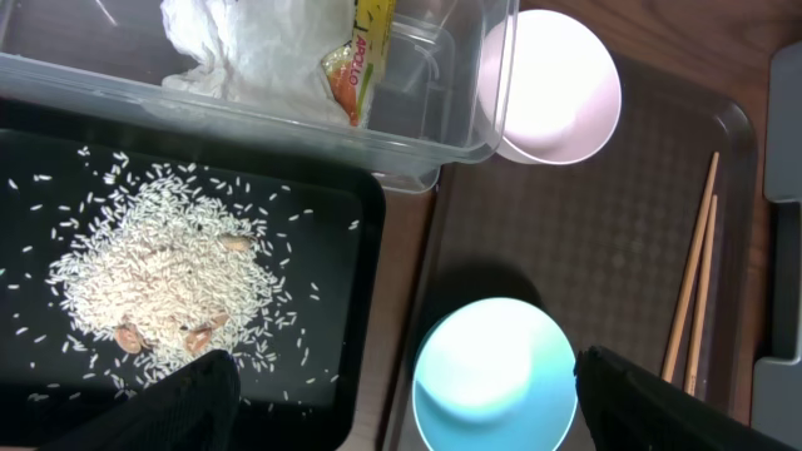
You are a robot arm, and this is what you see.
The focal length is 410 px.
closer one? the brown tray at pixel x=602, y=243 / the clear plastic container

clear plastic container

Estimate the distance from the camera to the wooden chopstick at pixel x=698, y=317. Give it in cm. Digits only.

36.9

